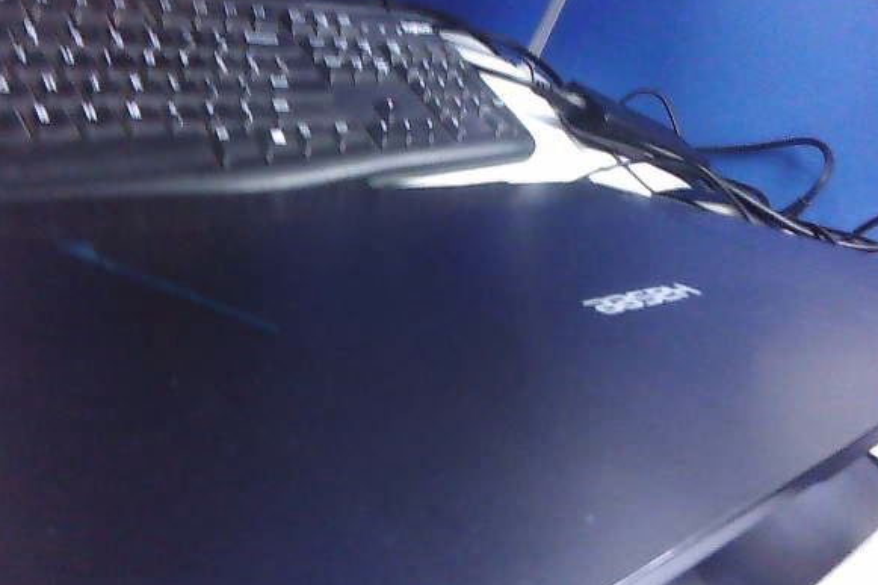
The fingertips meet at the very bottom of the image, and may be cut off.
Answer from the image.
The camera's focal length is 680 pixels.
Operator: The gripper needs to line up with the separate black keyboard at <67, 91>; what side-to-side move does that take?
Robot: 148 millimetres left.
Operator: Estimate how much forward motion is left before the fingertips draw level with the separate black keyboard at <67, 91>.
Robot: Around 243 millimetres to go.
